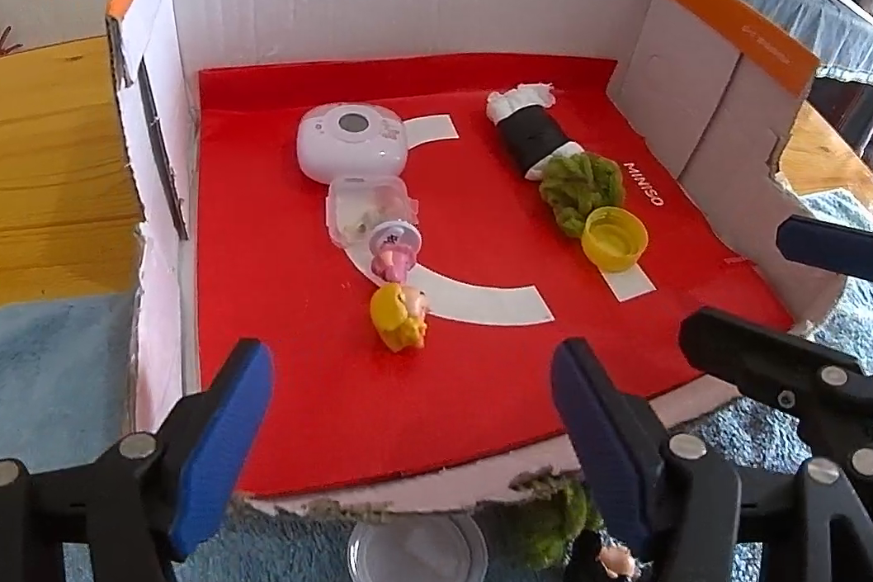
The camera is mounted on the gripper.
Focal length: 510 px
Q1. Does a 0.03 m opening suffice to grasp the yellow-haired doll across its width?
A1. Yes.

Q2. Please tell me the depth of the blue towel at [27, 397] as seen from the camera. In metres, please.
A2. 0.141

